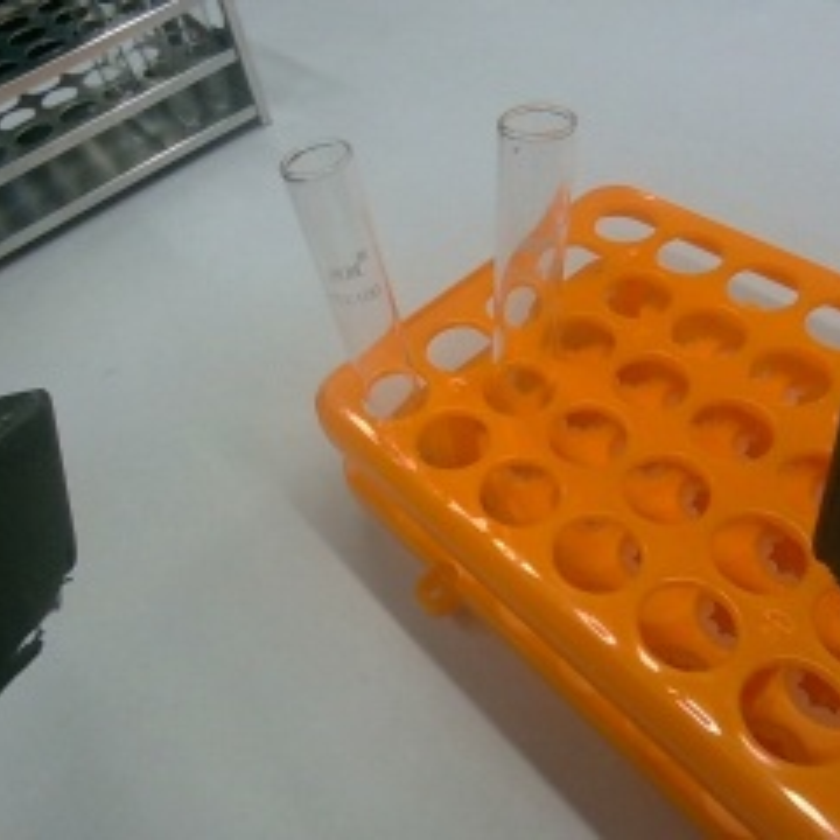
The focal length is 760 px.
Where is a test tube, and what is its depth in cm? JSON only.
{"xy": [533, 127], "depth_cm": 14.4}
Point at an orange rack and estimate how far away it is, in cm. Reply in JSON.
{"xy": [593, 477], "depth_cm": 17.0}
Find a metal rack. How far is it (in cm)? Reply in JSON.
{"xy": [57, 96], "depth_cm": 36.1}
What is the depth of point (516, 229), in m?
0.156
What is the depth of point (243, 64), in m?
0.374
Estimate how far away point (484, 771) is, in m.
0.181
